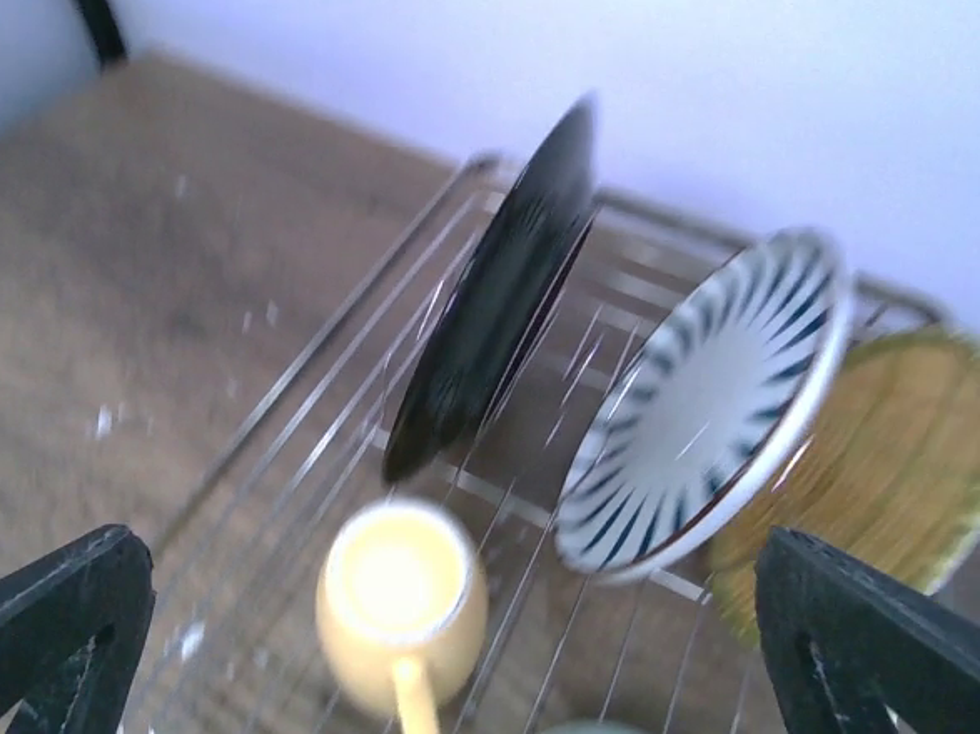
Question: My fingers vs the plates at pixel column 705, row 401: how far apart, left to right in inches? Answer in a sentence.
Answer: The left-right offset of the plates with respect to the end effector is 5.1 inches to the right.

Question: How far from the tips of my gripper is the mug in inches? Tell me briefly.
Answer: The mug sits 7.0 inches from the gripper's fingertips.

Question: camera to the plates distance pls
Give it in inches. Answer in a sentence.
Answer: The z-distance from the camera to the plates is 13.0 inches.

